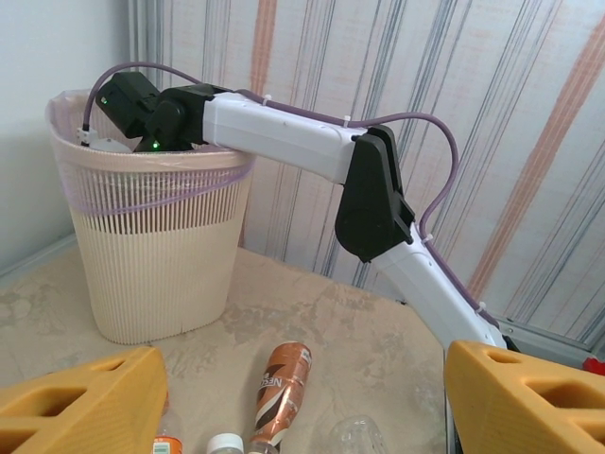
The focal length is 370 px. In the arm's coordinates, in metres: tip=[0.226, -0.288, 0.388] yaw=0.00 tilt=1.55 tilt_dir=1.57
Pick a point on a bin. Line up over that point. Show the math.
Bin: at (161, 275)
Spot straight below the gripper: below the image
Gap right in the image ≈ -0.146 m
Gap up in the image ≈ 0.325 m
Image right, in the arm's axes = (cos(yaw), sin(yaw)) = (cos(0.00), sin(0.00)) = (1.000, 0.000)
Image up, in the arm's axes = (-sin(yaw), cos(yaw)) = (0.000, 1.000)
Move = gap right × image right + gap up × image up = -0.146 × (1.000, 0.000) + 0.325 × (0.000, 1.000) = (-0.146, 0.325) m
New position = tip + move = (0.226, -0.288) + (-0.146, 0.325) = (0.080, 0.037) m
Distance to move = √((-0.146)² + 0.325²) = 0.356 m
Already lined up (within 0.02 m)? 0.356 ≥ 0.02, so no
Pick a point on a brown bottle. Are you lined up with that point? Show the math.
Brown bottle: at (279, 392)
Spot straight below the gripper: below the image
Gap right in the image ≈ 0.026 m
Gap up in the image ≈ 0.236 m
Image right, in the arm's axes = (cos(yaw), sin(yaw)) = (cos(0.00), sin(0.00)) = (1.000, 0.000)
Image up, in the arm's axes = (-sin(yaw), cos(yaw)) = (0.000, 1.000)
Move = gap right × image right + gap up × image up = 0.026 × (1.000, 0.000) + 0.236 × (0.000, 1.000) = (0.026, 0.236) m
New position = tip + move = (0.226, -0.288) + (0.026, 0.236) = (0.252, -0.052) m
Distance to move = √(0.026² + 0.236²) = 0.237 m
Lined up (within 0.02 m)? 0.237 ≥ 0.02, so no
